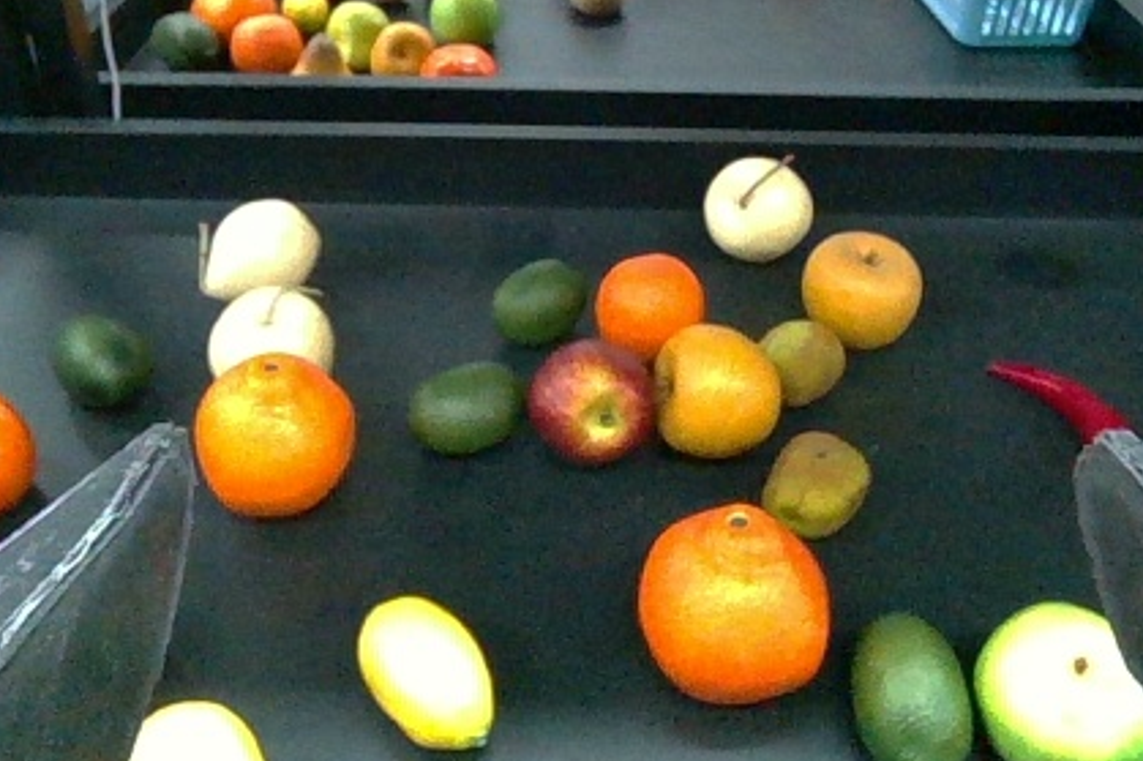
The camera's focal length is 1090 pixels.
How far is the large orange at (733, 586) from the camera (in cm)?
52.6
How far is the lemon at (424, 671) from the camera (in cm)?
54.2
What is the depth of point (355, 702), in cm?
56.7
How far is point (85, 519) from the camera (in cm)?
8.5
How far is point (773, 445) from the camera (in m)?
0.72
